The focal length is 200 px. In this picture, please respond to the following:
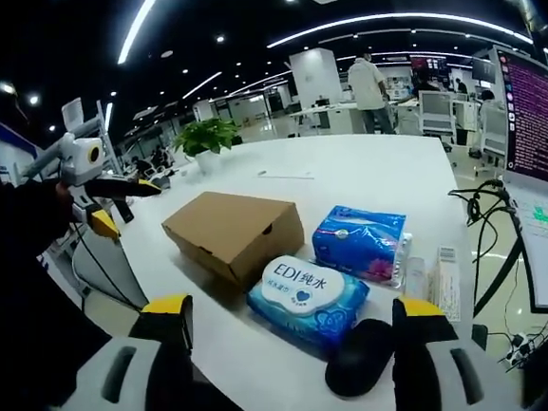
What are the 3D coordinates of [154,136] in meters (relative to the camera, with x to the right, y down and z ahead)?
(-4.088, -2.354, 5.629)

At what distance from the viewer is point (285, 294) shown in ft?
0.722

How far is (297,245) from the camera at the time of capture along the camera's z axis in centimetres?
36.0

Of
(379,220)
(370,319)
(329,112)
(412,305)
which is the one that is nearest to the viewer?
(412,305)

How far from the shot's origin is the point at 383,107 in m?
2.191

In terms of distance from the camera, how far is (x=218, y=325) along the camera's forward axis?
0.263 metres

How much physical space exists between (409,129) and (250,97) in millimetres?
5283

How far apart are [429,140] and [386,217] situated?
2.609ft

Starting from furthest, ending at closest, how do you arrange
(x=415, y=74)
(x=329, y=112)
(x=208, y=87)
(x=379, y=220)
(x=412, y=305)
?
(x=208, y=87) → (x=329, y=112) → (x=415, y=74) → (x=379, y=220) → (x=412, y=305)

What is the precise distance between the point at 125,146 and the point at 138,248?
266.17 inches

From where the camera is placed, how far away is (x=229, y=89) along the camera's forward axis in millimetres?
5840

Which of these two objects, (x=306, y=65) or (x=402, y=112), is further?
(x=306, y=65)

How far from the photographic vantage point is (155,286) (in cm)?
37.5

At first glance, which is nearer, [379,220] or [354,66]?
[379,220]

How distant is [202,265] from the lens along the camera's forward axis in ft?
1.250

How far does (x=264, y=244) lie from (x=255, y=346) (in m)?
0.151

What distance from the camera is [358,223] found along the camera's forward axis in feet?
0.947

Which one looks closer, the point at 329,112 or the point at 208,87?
the point at 329,112

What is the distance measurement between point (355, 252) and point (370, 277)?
5.0 centimetres

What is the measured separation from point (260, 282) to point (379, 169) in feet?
1.706

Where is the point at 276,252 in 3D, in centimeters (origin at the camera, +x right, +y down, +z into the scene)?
(0.4, 7.6, 31.6)

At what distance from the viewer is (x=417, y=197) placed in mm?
388

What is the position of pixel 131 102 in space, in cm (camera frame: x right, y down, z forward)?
(-399.2, -286.6, 393.7)
